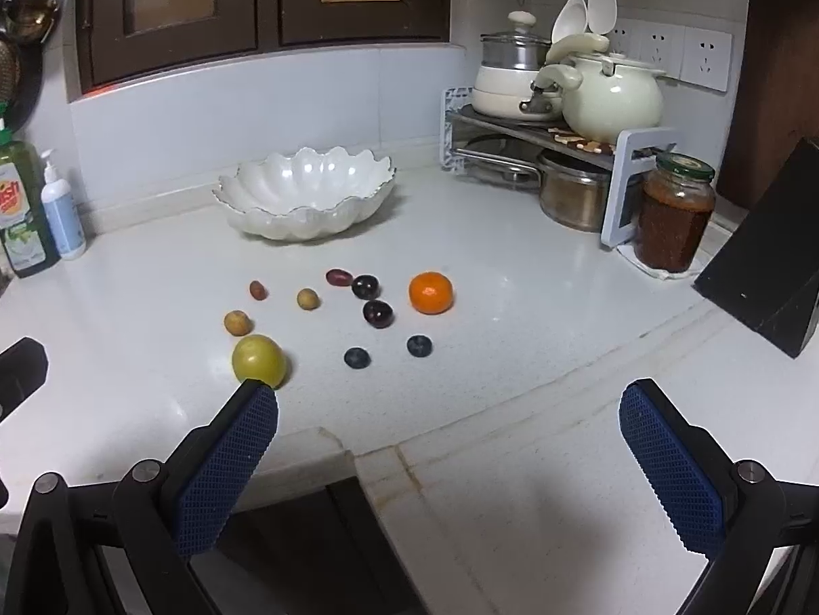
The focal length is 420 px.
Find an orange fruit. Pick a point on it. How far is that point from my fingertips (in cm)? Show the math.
Where the fingertips would meet: pixel (452, 371), depth ≈ 12.9 cm
Orange fruit: pixel (429, 291), depth ≈ 41.1 cm
Ahead = object depth - fingertip depth = 41.1 - 12.9 = 28.2 cm
Right of the fingertips ≈ -2.0 cm
Down from the fingertips ≈ -0.2 cm
Straight-line distance = √(ahead² + right² + down²) = √(28.2² + (-2.0)² + (-0.2)²) = 28.3 cm
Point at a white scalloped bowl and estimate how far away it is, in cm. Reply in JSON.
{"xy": [305, 196], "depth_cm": 67.3}
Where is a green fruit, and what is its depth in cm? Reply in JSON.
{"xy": [257, 354], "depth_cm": 30.5}
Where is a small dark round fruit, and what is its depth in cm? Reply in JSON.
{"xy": [376, 312], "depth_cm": 39.3}
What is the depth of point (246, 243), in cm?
54.5
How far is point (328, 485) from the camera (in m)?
0.272
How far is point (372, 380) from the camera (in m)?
0.340
